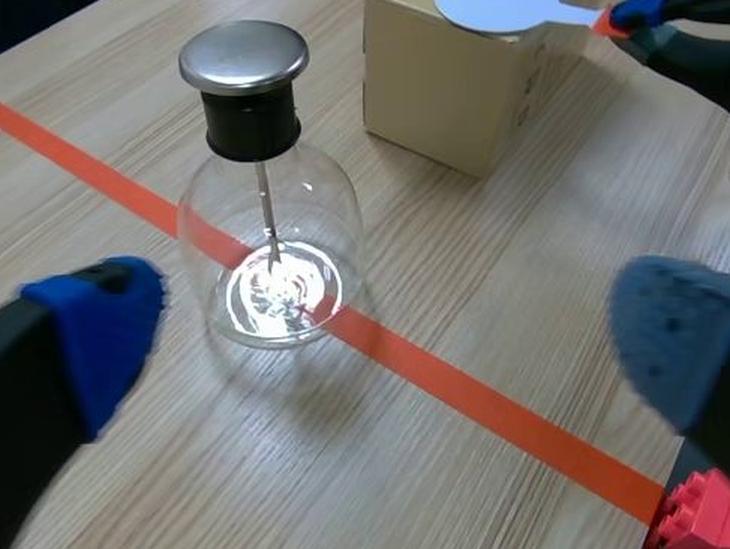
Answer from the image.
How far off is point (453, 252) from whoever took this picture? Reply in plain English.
Measured from the camera, point (453, 252) is 355 mm away.
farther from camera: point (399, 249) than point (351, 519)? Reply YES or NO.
YES.
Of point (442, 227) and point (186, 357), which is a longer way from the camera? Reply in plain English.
Comparing point (442, 227) with point (186, 357), the object at greater depth is point (442, 227).
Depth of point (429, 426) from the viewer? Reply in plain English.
The range from the camera to point (429, 426) is 289 mm.
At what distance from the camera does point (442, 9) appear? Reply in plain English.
Point (442, 9) is at a depth of 327 mm.
